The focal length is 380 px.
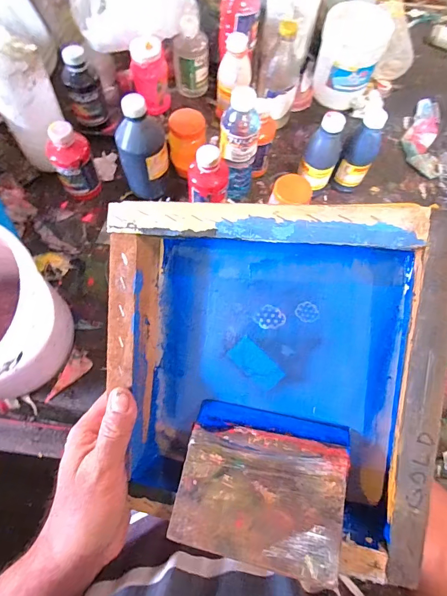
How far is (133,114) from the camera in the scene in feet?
1.660

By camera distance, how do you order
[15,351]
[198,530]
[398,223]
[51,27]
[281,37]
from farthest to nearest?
[51,27] → [281,37] → [15,351] → [198,530] → [398,223]

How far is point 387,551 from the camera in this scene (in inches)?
10.15

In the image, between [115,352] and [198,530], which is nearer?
[198,530]

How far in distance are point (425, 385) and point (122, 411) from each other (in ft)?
0.707

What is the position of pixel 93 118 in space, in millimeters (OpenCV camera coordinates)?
(-230, -317, 673)

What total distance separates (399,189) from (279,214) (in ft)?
1.710

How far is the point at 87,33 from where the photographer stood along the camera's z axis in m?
0.627

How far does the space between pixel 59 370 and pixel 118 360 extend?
0.270 m

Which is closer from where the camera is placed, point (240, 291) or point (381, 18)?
point (240, 291)

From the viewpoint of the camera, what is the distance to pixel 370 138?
582mm

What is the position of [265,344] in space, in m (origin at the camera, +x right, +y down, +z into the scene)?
(0.034, 0.038, 0.312)

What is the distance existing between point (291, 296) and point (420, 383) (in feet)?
0.357

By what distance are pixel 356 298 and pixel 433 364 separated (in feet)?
0.236

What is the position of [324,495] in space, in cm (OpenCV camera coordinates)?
(7.1, 13.8, 26.7)

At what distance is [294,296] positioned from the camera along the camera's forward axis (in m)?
0.303

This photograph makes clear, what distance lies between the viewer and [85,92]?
61.9 centimetres

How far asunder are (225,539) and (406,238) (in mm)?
235

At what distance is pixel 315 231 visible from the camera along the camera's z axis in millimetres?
256

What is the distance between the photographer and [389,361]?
0.944 ft

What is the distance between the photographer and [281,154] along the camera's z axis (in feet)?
2.306

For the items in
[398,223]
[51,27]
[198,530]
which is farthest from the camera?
[51,27]
